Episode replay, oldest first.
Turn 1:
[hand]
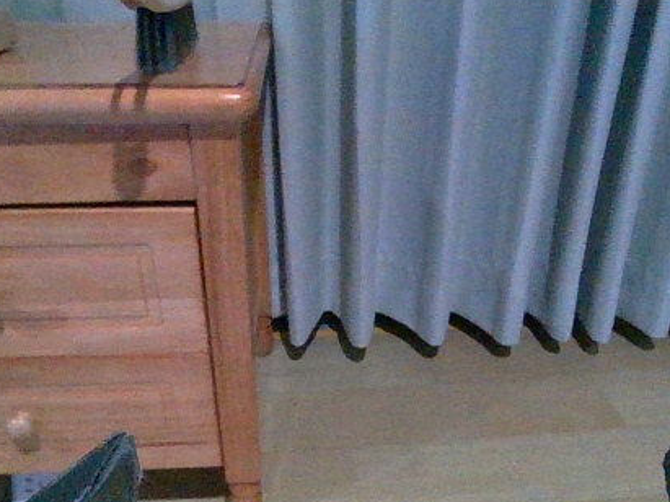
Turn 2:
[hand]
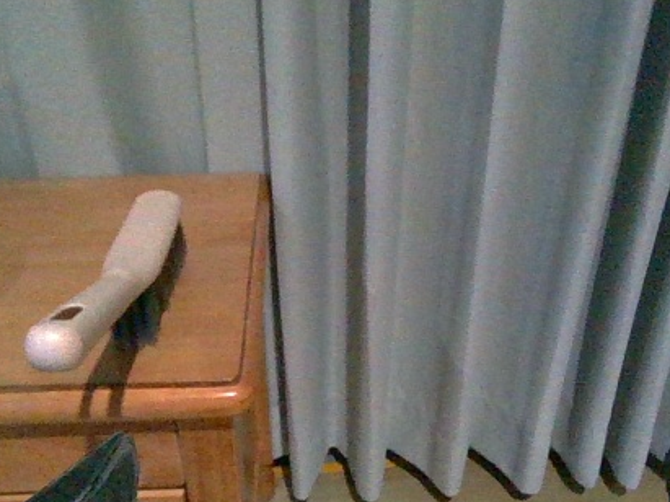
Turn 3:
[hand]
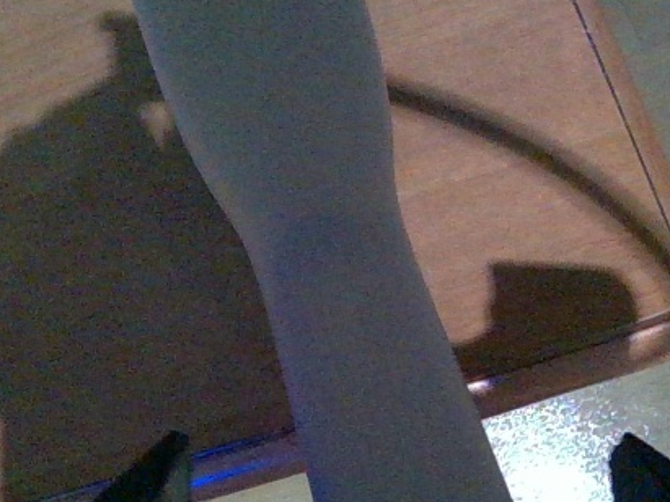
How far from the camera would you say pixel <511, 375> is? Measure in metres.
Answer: 0.143 meters.
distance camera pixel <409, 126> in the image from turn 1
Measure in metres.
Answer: 0.894 meters.
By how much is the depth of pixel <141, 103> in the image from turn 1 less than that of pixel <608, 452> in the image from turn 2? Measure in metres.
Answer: 0.488 meters.
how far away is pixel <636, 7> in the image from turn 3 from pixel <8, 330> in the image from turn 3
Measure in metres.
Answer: 0.693 meters.
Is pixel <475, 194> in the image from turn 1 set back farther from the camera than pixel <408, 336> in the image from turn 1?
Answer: No.
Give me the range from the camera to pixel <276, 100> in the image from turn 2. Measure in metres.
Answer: 0.685 meters.
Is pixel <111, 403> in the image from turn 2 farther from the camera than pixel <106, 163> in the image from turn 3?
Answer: Yes.
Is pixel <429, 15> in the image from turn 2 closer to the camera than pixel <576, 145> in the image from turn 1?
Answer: Yes.
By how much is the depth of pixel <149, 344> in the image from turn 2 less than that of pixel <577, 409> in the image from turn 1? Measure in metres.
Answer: 0.514 meters.
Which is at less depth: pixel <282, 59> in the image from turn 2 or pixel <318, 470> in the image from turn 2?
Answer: Pixel <282, 59> in the image from turn 2.
